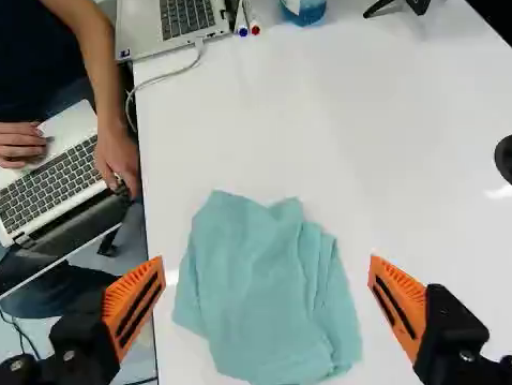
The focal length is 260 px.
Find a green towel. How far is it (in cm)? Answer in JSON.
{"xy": [265, 292], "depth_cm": 24.5}
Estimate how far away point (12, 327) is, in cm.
113.5
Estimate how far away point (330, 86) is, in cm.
39.4
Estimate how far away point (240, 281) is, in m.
0.248
